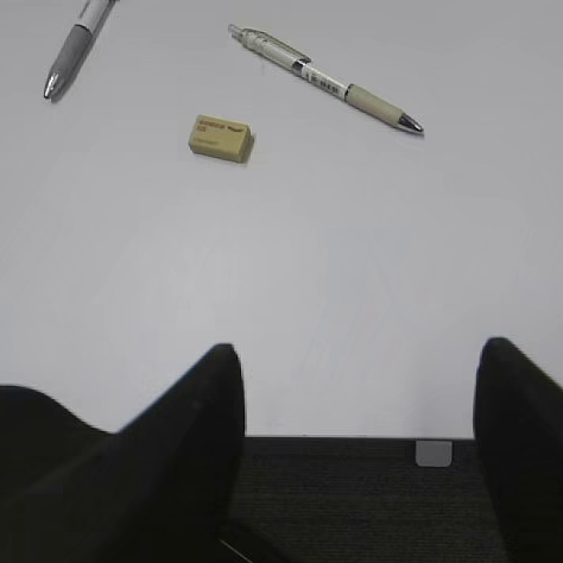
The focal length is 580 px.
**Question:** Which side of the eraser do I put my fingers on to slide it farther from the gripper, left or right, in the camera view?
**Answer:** Right.

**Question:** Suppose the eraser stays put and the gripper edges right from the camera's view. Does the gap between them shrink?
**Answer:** No.

